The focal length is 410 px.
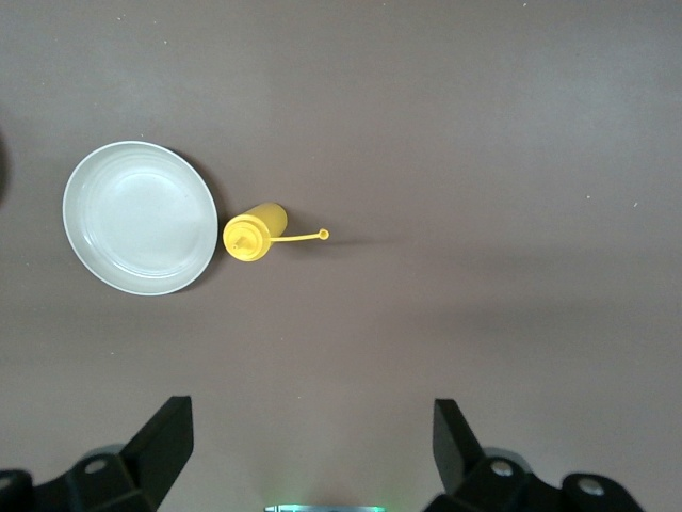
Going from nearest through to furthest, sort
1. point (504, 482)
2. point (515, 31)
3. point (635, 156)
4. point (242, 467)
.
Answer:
point (504, 482) < point (515, 31) < point (635, 156) < point (242, 467)

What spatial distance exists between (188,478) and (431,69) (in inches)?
27.23

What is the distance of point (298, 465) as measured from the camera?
638 millimetres

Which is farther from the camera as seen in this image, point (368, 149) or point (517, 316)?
point (517, 316)

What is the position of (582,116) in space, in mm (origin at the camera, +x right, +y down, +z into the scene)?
(300, -177, 514)

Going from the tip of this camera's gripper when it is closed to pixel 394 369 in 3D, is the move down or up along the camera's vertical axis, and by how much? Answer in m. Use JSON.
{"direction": "down", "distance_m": 0.102}

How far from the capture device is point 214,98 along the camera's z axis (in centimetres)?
51.0

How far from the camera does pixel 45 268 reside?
0.56m

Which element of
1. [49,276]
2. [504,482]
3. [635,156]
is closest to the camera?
[504,482]

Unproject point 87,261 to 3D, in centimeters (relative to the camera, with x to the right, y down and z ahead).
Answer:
(-33.6, 0.5, 53.7)

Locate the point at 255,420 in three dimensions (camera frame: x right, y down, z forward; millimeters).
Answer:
(-133, 246, 620)

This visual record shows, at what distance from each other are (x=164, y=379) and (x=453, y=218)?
0.47 meters

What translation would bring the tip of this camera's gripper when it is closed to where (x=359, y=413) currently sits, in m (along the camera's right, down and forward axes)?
(0.035, 0.172, 0.451)

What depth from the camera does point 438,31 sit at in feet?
1.61

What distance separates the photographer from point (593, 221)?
54.5 cm

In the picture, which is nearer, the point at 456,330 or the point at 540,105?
the point at 540,105

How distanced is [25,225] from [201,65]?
32.3cm

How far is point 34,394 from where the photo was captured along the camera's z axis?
610 millimetres

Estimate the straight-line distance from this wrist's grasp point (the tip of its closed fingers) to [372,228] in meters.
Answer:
0.40

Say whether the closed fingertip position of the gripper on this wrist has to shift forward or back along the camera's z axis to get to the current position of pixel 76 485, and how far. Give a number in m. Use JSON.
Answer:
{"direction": "back", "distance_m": 0.065}

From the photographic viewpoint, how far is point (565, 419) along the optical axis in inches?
24.23

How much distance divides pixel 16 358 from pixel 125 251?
0.25m

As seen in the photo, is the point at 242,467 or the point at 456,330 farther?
the point at 242,467

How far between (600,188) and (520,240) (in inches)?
4.76

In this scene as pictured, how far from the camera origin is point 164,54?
49.8 centimetres

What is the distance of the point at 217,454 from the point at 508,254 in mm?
526

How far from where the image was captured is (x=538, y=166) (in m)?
0.53
